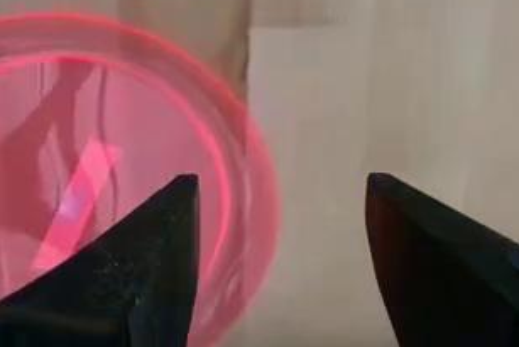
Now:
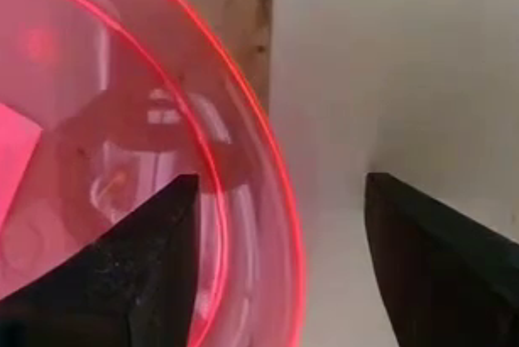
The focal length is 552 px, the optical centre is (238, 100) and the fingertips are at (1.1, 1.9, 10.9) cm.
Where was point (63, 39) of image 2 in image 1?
[134, 98]
